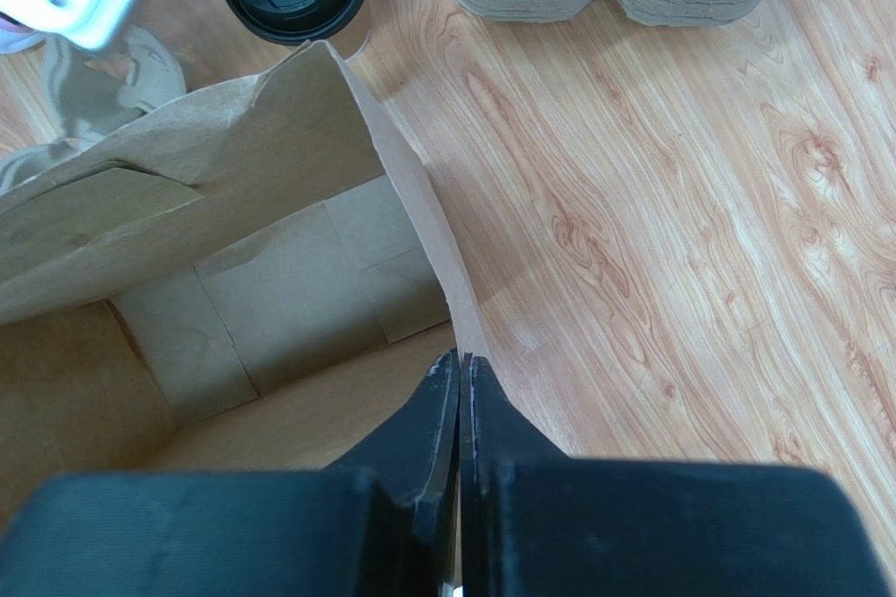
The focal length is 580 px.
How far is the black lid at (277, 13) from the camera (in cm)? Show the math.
Actual span ≈ 7.0 cm
Endpoints: (236, 13), (354, 13)
Apparent span = 354 − 236 = 118 px
Distance = focal length × actual span ÷ apparent span = 580 × 7.0 ÷ 118 = 34.4 cm
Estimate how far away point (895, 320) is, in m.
0.435
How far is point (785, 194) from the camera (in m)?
0.430
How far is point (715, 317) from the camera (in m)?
0.438
